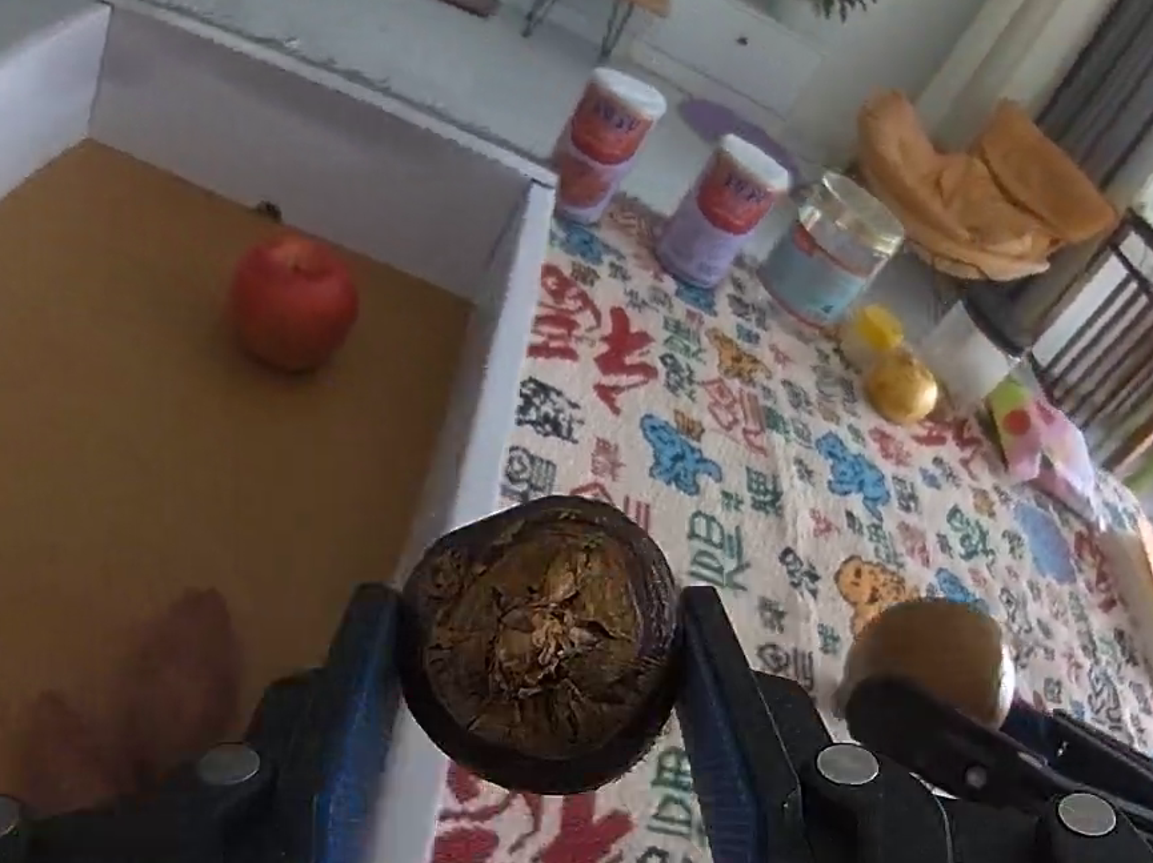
### After rotating the photo 90 degrees clockwise, is the dark wrinkled fruit at (537, 618) higher or lower than the yellow fruit at (900, 389)?
higher

### Ranking the objects by how close they appear to the image's bottom edge, closest first, does the dark wrinkled fruit at (537, 618) rank above the yellow fruit at (900, 389)?
yes

### If they were matching objects, which would take up more pixels in this wrist-camera shot, the dark wrinkled fruit at (537, 618) or the yellow fruit at (900, 389)?
the dark wrinkled fruit

### For which would a laser rangefinder at the camera measure a longer light flight time: the dark wrinkled fruit at (537, 618) or the yellow fruit at (900, 389)?
the yellow fruit

### To line the yellow fruit at (900, 389) up vertically with the dark wrinkled fruit at (537, 618) in the picture, must the yellow fruit at (900, 389) slide to the left?
yes

